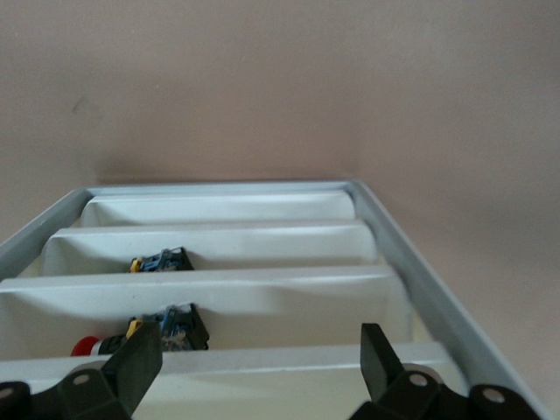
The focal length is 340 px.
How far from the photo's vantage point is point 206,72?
29.9cm

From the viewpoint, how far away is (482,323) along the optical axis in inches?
17.47

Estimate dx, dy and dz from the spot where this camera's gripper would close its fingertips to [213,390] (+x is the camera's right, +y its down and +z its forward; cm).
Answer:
(-2.4, 2.4, 0.1)

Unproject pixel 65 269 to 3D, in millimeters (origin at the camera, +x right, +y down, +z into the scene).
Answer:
(-174, 44, 269)

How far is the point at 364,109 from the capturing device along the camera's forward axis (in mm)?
318

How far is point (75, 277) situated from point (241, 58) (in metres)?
0.22

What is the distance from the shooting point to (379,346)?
12.9cm

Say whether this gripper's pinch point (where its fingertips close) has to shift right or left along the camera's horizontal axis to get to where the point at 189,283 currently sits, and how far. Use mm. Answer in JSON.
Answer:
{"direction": "left", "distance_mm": 48}

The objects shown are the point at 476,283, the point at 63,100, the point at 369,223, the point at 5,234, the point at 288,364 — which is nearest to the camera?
the point at 288,364

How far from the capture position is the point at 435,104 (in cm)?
31.8

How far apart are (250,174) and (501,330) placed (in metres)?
0.40

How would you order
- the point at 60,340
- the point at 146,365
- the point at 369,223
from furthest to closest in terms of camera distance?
1. the point at 369,223
2. the point at 60,340
3. the point at 146,365

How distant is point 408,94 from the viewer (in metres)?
0.31

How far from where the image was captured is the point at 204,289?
212mm

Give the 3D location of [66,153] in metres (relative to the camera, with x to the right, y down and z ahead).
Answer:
(-0.210, -0.059, 0.327)

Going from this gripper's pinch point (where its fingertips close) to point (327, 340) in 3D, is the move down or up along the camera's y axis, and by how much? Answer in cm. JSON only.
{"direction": "down", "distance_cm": 2.6}

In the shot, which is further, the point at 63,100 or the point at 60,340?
the point at 63,100

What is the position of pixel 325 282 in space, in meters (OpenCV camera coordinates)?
(0.027, 0.043, 0.214)

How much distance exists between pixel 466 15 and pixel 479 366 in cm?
28.2

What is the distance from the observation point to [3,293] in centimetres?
20.1

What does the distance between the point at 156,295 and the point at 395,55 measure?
0.904 feet

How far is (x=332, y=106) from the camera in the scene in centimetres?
31.6

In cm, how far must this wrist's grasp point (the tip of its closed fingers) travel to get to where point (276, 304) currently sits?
5.5

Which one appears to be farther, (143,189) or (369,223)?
(143,189)

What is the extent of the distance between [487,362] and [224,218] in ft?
0.81

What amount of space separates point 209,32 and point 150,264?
19.9 cm
